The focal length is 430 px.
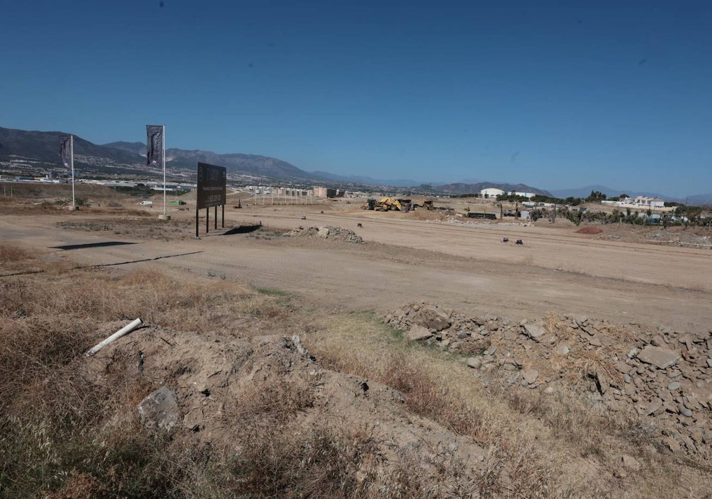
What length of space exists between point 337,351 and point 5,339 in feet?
16.3

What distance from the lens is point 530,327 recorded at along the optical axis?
31.1 ft

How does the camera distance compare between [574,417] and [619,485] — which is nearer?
[619,485]

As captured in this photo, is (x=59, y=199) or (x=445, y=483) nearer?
(x=445, y=483)

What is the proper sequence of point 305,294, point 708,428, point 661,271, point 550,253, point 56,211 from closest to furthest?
point 708,428 < point 305,294 < point 661,271 < point 550,253 < point 56,211

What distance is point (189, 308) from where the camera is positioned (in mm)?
10820

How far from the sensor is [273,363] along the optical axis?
569 centimetres

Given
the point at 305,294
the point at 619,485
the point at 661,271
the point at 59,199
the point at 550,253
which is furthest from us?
the point at 59,199

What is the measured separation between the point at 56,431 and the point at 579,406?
7.52 meters

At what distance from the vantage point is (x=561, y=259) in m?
26.6

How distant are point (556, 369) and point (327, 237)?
20435mm

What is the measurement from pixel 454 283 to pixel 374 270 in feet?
12.1

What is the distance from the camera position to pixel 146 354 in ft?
19.7

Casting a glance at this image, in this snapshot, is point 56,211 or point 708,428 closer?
point 708,428

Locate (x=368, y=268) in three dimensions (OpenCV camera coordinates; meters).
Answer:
(0.55, 0.85, 19.47)

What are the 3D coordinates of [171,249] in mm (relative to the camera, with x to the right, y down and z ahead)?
(-9565, -15, 22250)

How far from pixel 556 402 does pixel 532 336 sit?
202 cm

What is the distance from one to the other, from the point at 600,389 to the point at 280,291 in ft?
31.2

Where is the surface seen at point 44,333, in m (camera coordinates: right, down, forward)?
(-4.23, 1.14, 5.81)

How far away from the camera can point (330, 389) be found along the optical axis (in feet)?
17.5

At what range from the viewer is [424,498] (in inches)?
147

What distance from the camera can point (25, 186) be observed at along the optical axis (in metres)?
70.9

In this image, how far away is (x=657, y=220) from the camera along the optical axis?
54250mm
